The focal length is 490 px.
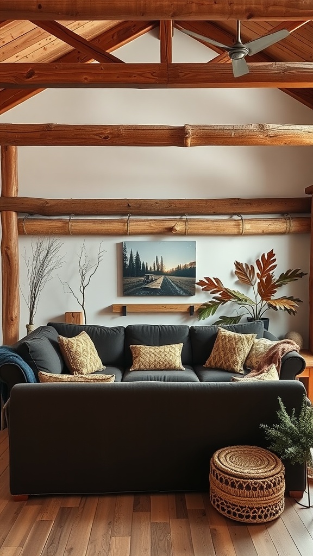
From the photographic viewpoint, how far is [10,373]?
12.4 ft

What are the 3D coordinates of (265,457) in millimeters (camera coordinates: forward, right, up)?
(3016, 680, -1118)

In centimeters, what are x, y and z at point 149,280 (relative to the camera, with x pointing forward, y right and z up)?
(629, -9, -3)

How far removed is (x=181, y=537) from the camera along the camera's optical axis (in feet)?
8.96

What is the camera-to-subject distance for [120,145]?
461 cm

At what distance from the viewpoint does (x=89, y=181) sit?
628 cm

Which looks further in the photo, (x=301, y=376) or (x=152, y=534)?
(x=301, y=376)

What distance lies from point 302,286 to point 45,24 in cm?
427

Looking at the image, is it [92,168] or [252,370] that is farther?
[92,168]

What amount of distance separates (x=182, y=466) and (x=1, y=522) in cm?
115

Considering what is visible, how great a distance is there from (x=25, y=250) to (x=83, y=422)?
360 centimetres

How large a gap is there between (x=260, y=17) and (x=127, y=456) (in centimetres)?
285

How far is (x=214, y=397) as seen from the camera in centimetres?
314

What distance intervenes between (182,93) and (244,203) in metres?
1.66

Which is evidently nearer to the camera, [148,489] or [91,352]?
[148,489]

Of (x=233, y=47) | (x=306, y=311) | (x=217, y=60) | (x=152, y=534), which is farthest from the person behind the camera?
(x=306, y=311)

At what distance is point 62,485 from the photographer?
316 centimetres

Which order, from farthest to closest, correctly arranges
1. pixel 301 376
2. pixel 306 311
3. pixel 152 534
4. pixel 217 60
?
pixel 306 311, pixel 301 376, pixel 217 60, pixel 152 534

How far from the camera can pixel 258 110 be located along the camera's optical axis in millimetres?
6305

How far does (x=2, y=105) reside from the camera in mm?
6137

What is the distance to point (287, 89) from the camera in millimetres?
6188

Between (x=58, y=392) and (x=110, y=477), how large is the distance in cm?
65

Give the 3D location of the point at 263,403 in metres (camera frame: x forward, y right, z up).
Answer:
(3.15, 0.70, -0.82)
